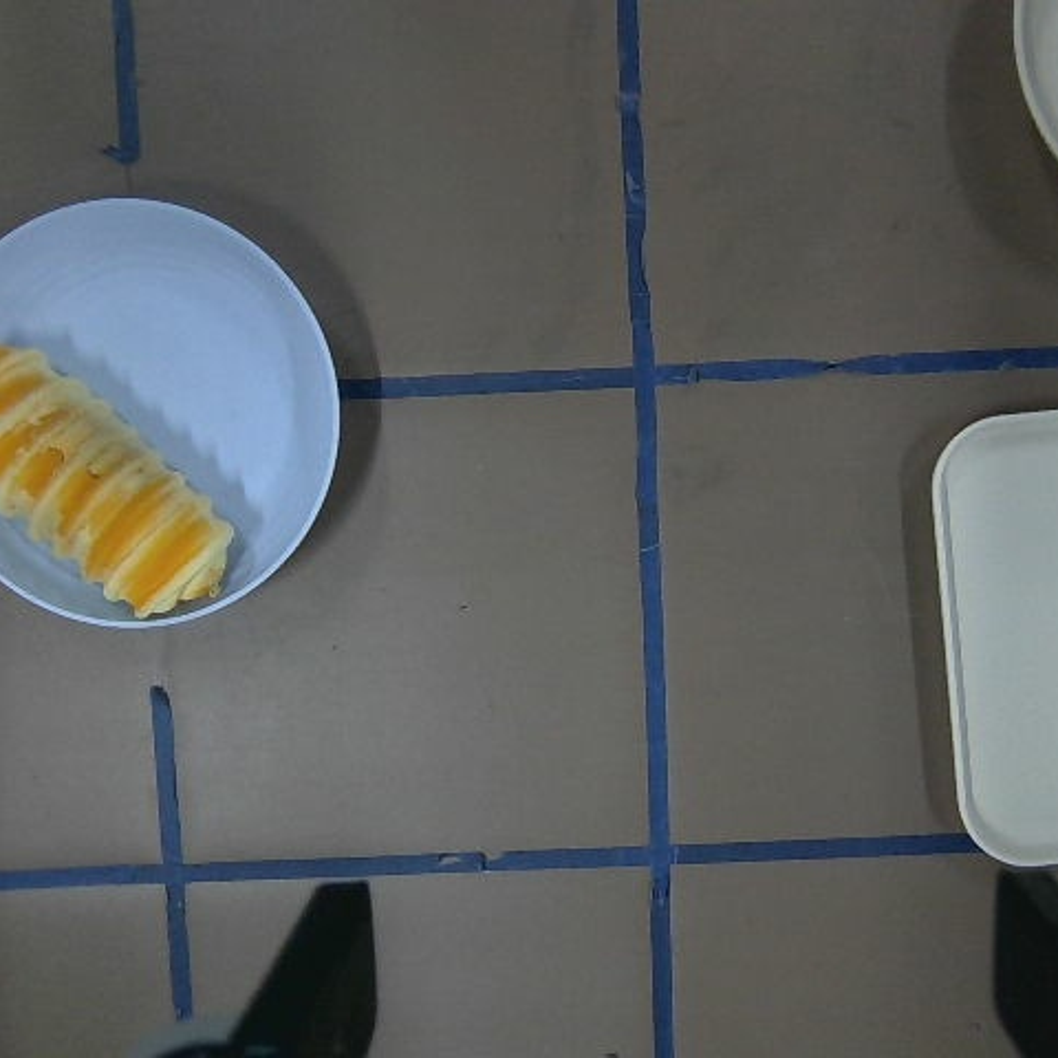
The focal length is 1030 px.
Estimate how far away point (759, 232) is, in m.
0.497
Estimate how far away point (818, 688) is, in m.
0.510
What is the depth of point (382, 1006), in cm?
52.2
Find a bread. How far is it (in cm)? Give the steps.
Location: (31, 439)
Opposite edges: (35, 538), (124, 426)
Apparent size = √((124 − 35)² + (538 − 426)²) = 143 px
Actual size ≈ 6.5 cm
Distance from the camera = focal length × actual size ÷ apparent size = 1030 × 6.5 ÷ 143 = 46.8 cm
